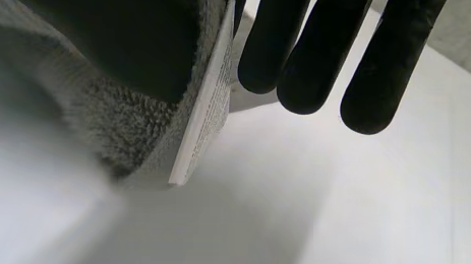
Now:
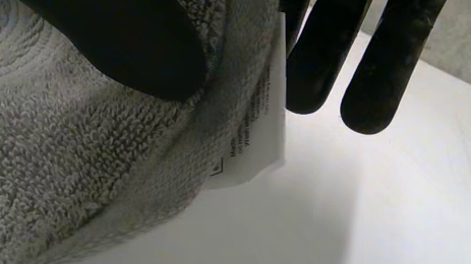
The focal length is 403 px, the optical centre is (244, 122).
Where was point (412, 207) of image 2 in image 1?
[403, 145]
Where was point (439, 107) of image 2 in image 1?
[439, 86]
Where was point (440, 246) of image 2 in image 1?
[417, 170]
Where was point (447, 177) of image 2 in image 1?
[432, 133]
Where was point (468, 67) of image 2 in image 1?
out of view
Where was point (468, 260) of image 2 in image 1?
[434, 181]
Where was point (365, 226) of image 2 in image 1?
[370, 149]
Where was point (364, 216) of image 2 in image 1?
[370, 144]
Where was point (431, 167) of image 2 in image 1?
[422, 125]
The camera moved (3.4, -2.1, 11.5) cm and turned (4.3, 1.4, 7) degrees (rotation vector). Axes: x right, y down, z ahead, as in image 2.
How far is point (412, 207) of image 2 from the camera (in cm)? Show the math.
In image 1: (403, 145)
Lens distortion: small
Without the rotation = (403, 145) rotated by (-4.3, -1.4, -7) degrees = (396, 156)
Parallax in y = 156 - 207 = -51 px
Pixels from centre = 156 - 122 = 34 px
Depth = (focal length · move down - pixels from centre · move ahead) / parallax = (403 · (-2.1) - 34 · 11.5) / (-51) = (-846.3 - 391) / (-51) = -1237.3 / (-51) = 24.3 cm
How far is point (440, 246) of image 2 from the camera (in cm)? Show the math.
In image 1: (417, 170)
Lens distortion: small
Without the rotation = (417, 170) rotated by (-4.3, -1.4, -7) degrees = (413, 179)
Parallax in y = 179 - 246 = -67 px
Pixels from centre = 179 - 122 = 57 px
Depth = (focal length · move down - pixels from centre · move ahead) / parallax = (403 · (-2.1) - 57 · 11.5) / (-67) = (-846.3 - 655.5) / (-67) = -1501.8 / (-67) = 22.4 cm
